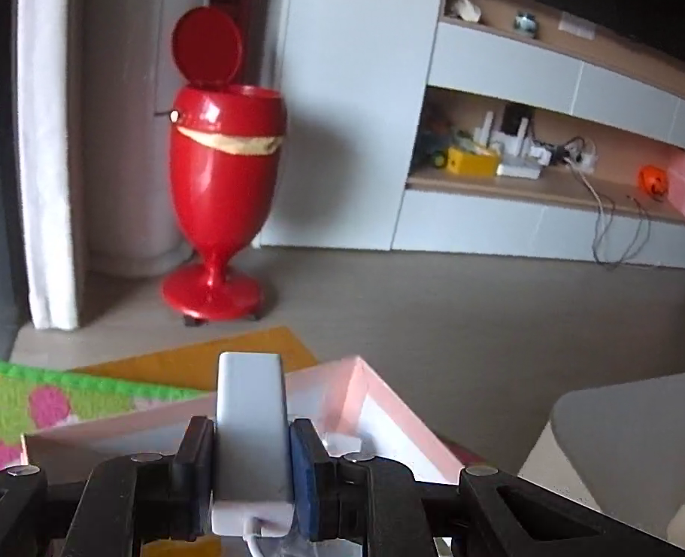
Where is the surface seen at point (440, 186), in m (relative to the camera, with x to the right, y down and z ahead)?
(0.324, -0.298, 1.806)

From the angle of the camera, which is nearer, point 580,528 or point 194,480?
point 580,528

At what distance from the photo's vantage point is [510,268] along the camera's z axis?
77.26 inches

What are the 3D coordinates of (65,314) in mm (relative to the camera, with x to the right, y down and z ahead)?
(-627, 80, 1171)

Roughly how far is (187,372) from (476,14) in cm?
155.8

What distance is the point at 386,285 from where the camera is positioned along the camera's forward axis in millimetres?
1685

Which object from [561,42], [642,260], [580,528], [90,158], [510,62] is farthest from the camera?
[642,260]

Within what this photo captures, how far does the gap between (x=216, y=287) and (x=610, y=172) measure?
1.877 metres

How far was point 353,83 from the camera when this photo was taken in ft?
5.031

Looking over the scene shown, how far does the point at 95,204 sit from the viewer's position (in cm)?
128.2

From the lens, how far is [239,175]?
1.130 m

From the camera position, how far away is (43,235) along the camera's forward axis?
1058 millimetres

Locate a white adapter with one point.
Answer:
(251,432)

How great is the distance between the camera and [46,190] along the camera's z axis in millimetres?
1012

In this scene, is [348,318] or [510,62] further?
[510,62]

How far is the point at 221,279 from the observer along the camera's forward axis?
136.3 centimetres

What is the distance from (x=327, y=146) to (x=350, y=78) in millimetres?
211

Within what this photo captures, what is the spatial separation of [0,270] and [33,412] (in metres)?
0.938
